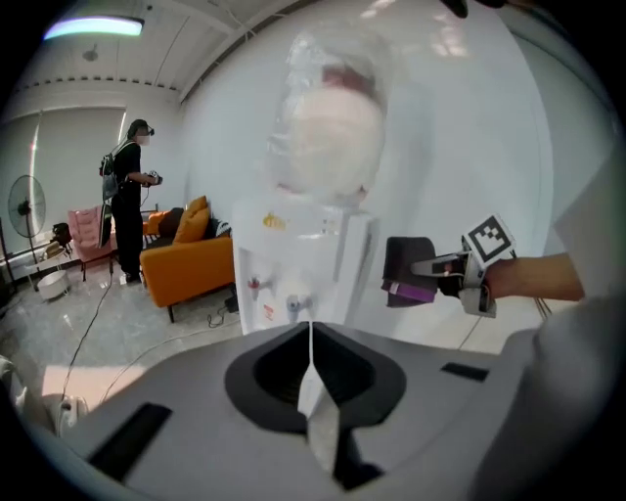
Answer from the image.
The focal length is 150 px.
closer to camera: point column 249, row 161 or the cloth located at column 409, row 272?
Should be the cloth located at column 409, row 272.
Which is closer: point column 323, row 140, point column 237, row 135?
Should be point column 323, row 140.
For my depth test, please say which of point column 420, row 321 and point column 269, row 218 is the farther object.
It's point column 420, row 321.
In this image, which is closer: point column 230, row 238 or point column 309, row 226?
I'd say point column 309, row 226.
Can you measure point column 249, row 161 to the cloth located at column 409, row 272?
Roughly 115.3 cm.
